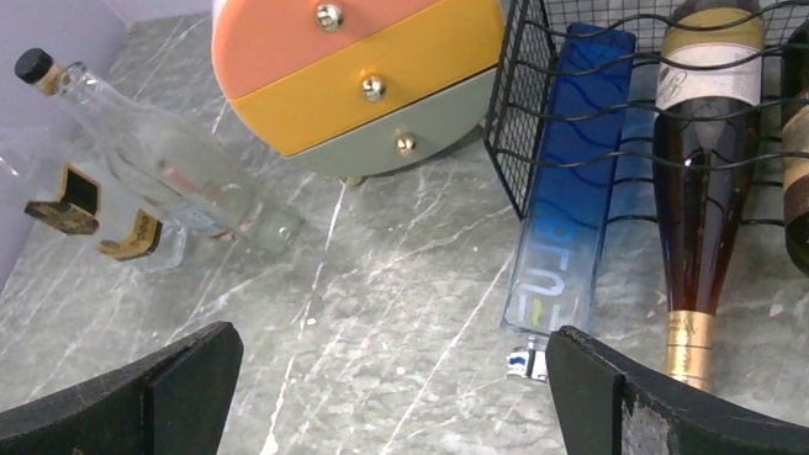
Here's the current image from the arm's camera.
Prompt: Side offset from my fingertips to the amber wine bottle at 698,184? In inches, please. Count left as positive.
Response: -8.4

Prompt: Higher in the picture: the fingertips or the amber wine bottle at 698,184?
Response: the amber wine bottle at 698,184

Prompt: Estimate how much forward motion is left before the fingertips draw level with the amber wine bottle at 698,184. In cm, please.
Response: 21.6

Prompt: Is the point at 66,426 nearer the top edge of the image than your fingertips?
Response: no

